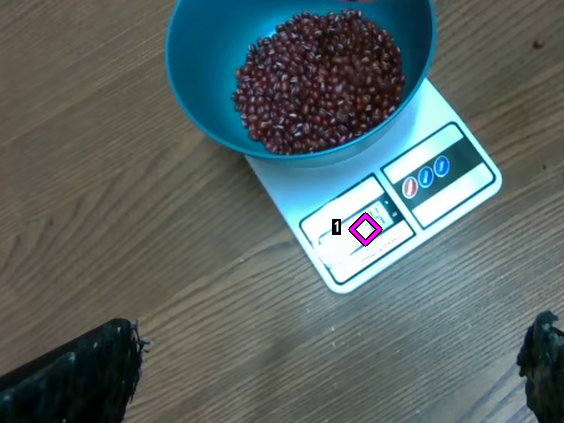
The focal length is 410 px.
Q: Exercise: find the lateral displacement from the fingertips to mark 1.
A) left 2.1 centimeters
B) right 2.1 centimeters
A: B)
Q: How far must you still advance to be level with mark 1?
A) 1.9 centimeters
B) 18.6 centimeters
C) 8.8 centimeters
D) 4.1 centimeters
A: B)
